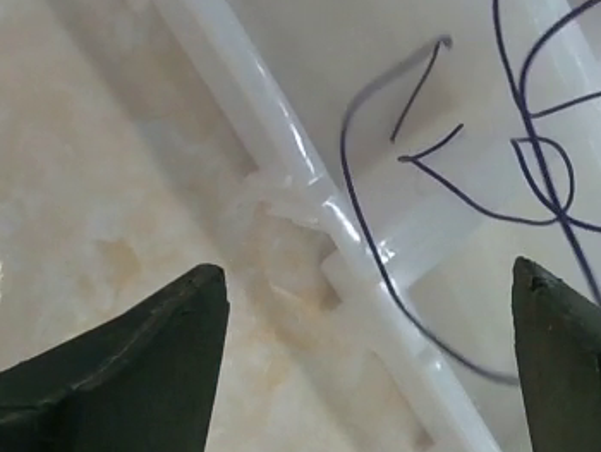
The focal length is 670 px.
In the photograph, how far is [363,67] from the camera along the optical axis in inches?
11.90

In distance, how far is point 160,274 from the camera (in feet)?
0.918

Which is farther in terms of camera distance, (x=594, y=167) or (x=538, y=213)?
(x=538, y=213)

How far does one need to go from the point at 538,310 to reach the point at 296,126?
4.40 inches

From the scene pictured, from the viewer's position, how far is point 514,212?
32.8 centimetres

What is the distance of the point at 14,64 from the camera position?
25.5cm

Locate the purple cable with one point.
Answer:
[584,103]

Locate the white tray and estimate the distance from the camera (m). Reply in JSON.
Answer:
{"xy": [234, 19], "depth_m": 0.204}

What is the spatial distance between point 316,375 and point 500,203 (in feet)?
0.393

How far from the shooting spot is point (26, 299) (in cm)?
26.3

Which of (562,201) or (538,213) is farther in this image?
(538,213)

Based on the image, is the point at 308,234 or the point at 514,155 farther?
the point at 308,234

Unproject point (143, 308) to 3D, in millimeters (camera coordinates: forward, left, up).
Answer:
(117, 26, -14)

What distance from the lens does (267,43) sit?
28.5 centimetres

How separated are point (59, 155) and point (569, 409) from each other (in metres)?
0.215

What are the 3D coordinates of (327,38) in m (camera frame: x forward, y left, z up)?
(0.295, -0.012, 0.083)

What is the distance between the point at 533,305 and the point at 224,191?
0.180m

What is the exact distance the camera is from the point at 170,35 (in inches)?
10.73

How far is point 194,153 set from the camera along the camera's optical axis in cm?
28.0
